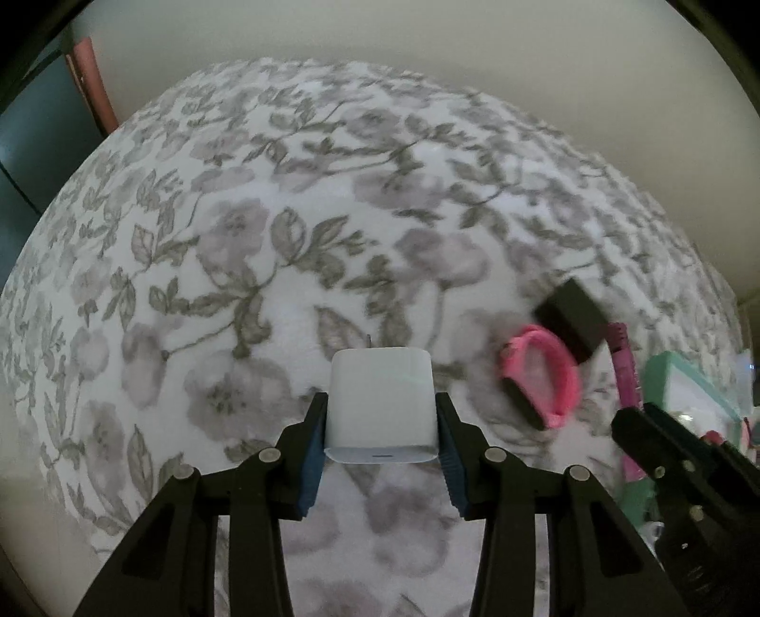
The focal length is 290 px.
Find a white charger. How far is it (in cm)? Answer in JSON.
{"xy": [381, 397], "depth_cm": 10.8}
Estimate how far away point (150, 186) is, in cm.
21.6
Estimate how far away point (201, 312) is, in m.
0.172
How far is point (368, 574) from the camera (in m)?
0.124
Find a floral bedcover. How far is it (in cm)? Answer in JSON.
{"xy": [275, 213], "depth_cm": 20.1}
